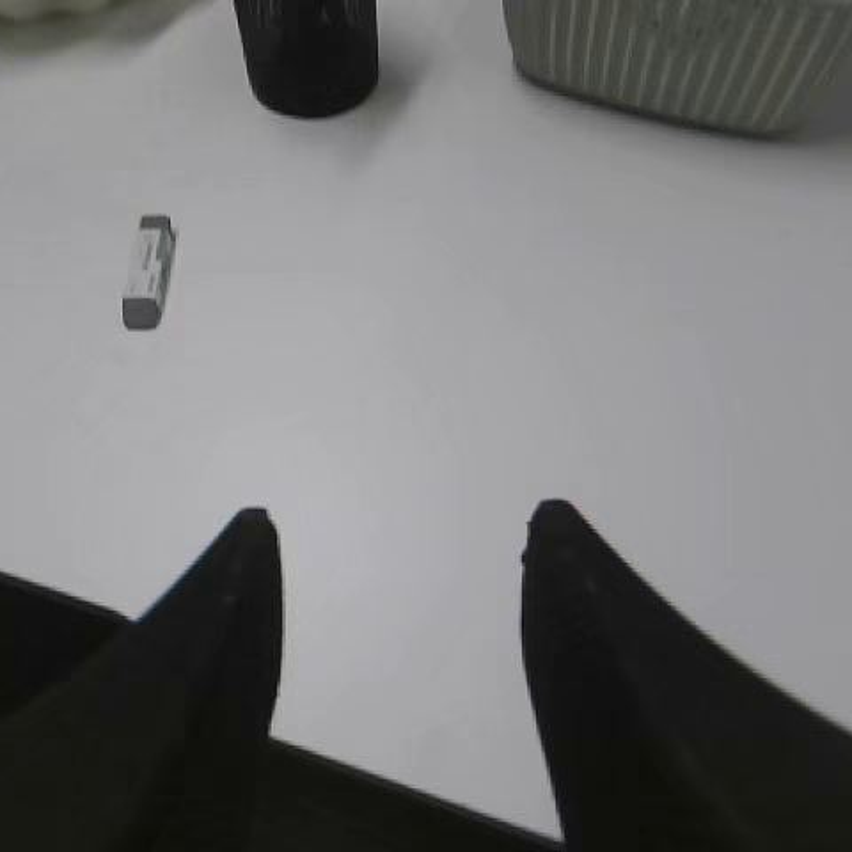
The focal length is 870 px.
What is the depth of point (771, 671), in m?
0.321
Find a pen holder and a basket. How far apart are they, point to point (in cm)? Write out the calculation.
Pen holder: at (311, 52), depth ≈ 46.0 cm
Basket: at (744, 66), depth ≈ 43.6 cm
Offset across the image ≈ 21.9 cm
Depth offset = 46.0 − 43.6 = 2.4 cm
Total distance = √(offset across the image² + depth offset²) = √(21.9² + 2.4²) = 22.0 cm
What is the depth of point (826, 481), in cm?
36.2
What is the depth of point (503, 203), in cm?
45.1
